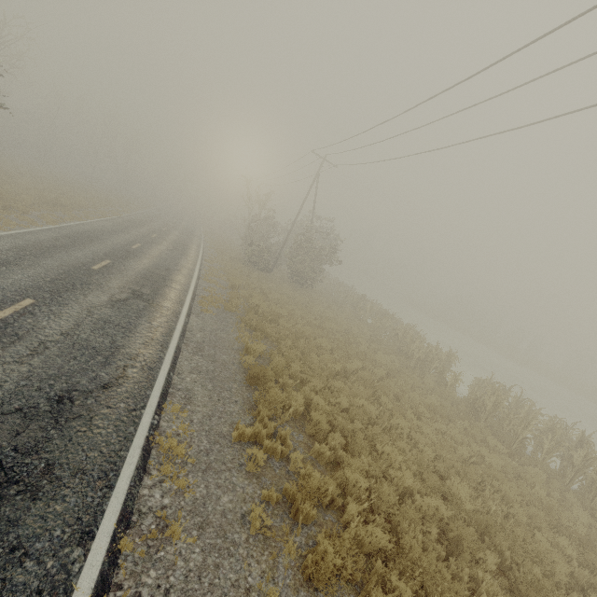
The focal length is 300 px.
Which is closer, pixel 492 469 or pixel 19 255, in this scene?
pixel 492 469

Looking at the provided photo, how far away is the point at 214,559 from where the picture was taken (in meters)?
4.02

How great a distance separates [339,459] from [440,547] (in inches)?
96.1

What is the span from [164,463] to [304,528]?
256 cm

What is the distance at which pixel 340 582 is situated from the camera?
4.39 metres

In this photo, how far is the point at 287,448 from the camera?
20.4ft

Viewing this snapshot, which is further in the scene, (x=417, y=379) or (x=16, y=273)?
(x=417, y=379)

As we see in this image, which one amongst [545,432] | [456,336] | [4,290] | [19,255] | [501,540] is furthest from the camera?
[456,336]

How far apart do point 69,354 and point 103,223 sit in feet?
57.9

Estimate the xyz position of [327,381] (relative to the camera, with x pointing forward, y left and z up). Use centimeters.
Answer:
(1019, -100, -282)

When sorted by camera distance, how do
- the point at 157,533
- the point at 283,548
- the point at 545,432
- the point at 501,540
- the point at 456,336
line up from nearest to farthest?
1. the point at 157,533
2. the point at 283,548
3. the point at 501,540
4. the point at 545,432
5. the point at 456,336

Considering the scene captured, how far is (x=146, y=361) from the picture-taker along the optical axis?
7.34m

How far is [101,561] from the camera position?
341 cm

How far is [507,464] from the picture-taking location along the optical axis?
942cm

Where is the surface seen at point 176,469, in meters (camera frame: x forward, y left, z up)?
(5.05, 2.06, -2.90)

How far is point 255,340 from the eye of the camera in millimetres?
11570

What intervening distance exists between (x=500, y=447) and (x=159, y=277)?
49.6ft

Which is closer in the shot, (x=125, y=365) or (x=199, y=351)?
(x=125, y=365)

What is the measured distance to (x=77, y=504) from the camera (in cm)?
383

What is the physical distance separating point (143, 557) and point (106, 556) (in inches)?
16.7

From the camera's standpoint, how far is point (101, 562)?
3404mm
